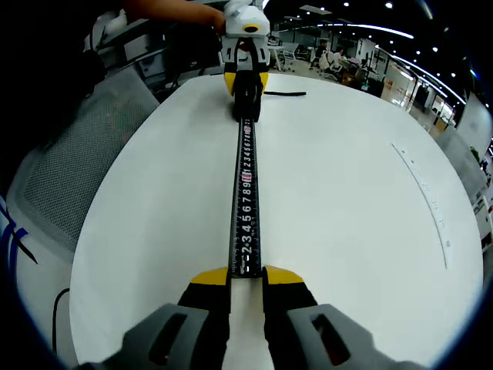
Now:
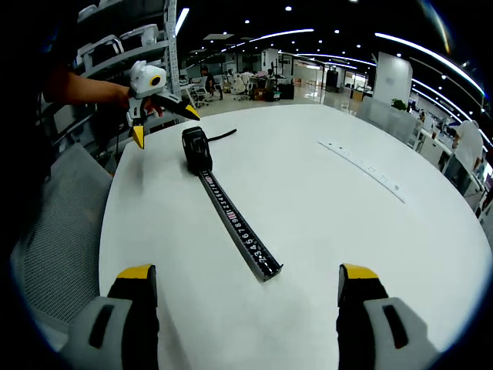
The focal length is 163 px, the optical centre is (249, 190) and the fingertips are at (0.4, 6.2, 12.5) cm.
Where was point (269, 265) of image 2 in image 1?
[250, 262]
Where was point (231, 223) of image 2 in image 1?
[239, 186]
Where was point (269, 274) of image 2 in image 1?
[243, 274]
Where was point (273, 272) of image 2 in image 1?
[248, 273]
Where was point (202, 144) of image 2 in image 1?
[253, 89]
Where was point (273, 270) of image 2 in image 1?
[249, 271]
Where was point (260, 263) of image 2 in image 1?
[241, 253]
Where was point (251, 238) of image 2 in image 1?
[251, 215]
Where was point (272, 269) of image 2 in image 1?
[250, 269]
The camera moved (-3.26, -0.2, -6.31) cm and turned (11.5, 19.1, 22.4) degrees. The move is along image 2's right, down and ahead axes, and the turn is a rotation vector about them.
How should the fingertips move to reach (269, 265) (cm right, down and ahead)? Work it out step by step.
In image 1: (250, 262)
Lens distortion: small
With the camera's turn undone = (250, 262) rotated by (-11.5, -19.1, -22.4) degrees = (231, 312)
Parallax in y = 312 - 265 = 47 px
Pixels from centre = 312 - 190 = 122 px
Depth = (focal length * move down - pixels from centre * move ahead) / parallax = (163 * (-0.2) - 122 * (-6.31)) / 47 = (-32.6 - (-769.82)) / 47 = 737.22 / 47 = 15.7 cm
Right of the camera: about 2.1 cm
Down from the camera: about 7.8 cm
From the fingertips = (right, down, depth) - fingertips = (2.1, 7.8, 15.7) - (0.4, 6.2, 12.5) = (1.7, 1.6, 3.2) cm
Would closing now pinch that exact spot? no
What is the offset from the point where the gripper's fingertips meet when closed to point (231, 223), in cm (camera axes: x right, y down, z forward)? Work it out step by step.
In image 1: (239, 186)
Lens distortion: small
With the camera's turn undone = (239, 186) rotated by (-11.5, -19.1, -22.4) degrees = (188, 235)
Parallax in x = 188 - 231 = -43 px
Pixels from centre = 188 - 249 = -61 px
Depth = (focal length * move right - pixels from centre * move ahead) / parallax = (163 * (-3.26) - (-61) * (-6.31)) / (-43) = (-531.38 - 384.91) / (-43) = -916.29 / (-43) = 21.3 cm
Right of the camera = (x - centre x) * depth / focal length = (231 - 249) * 21.3 / 163 = -2.4 cm
Down from the camera = (y - centre y) * depth / focal length = (223 - 190) * 21.3 / 163 = 4.3 cm
From the fingertips = (right, down, depth) - fingertips = (-2.4, 4.3, 21.3) - (0.4, 6.2, 12.5) = (-2.8, -1.9, 8.8) cm
Would closing now pinch that exact spot? no
